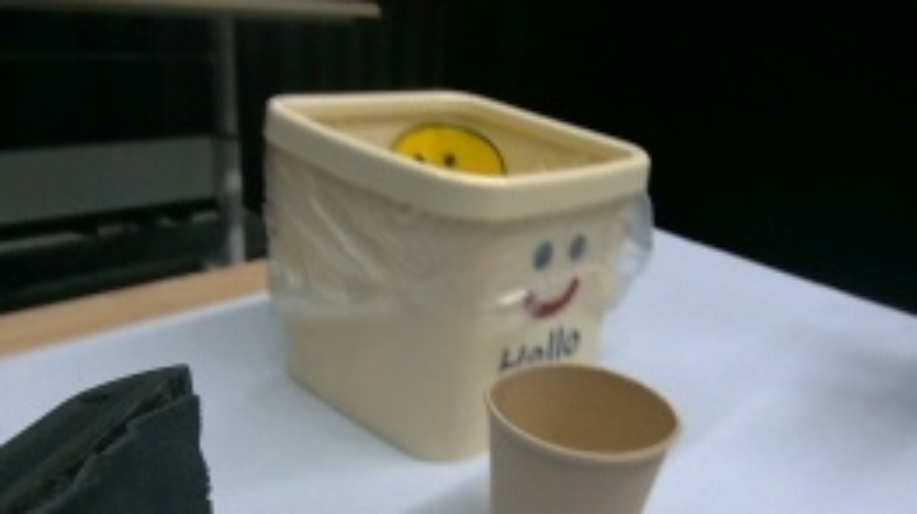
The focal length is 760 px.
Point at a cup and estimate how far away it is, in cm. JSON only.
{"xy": [582, 428], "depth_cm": 33.2}
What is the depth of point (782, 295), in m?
0.671
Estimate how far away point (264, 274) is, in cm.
62.6
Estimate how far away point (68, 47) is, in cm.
187.5
